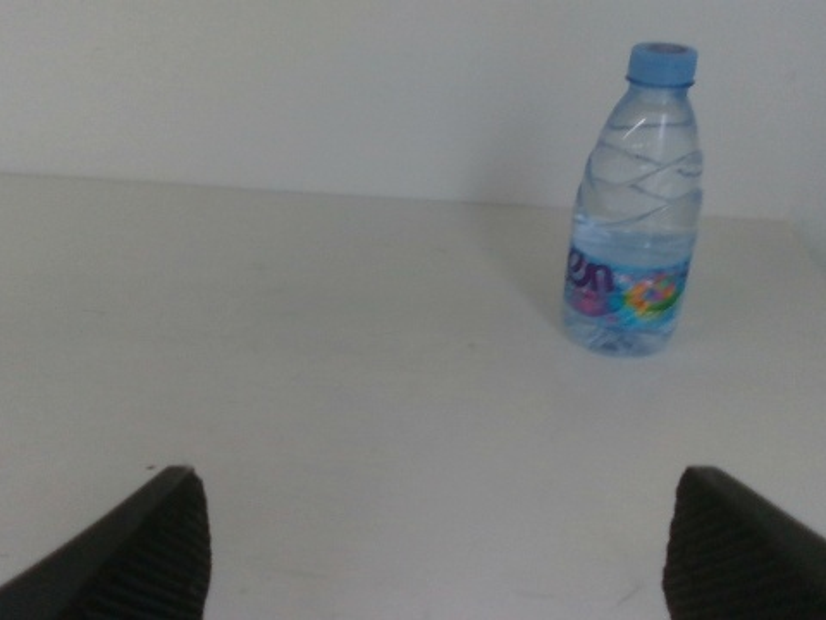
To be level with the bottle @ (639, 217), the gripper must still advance 28.3 cm.
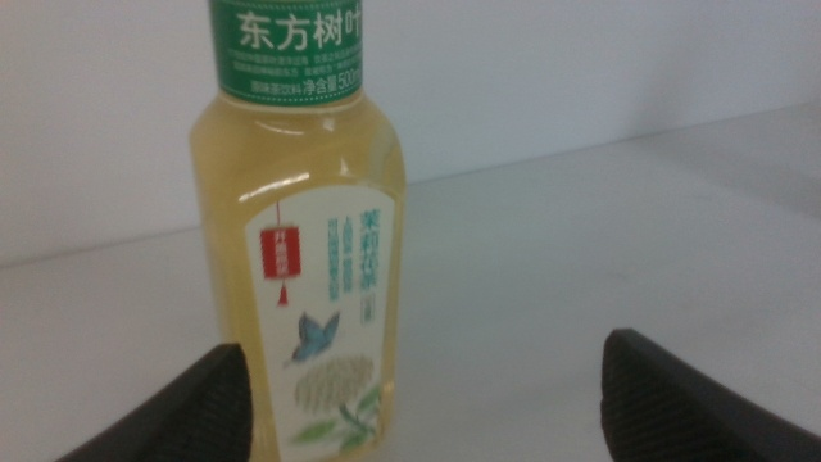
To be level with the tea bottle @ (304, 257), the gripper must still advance 5.3 cm.
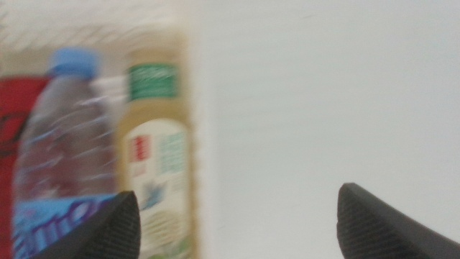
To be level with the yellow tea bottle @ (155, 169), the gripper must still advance 12.2 cm.
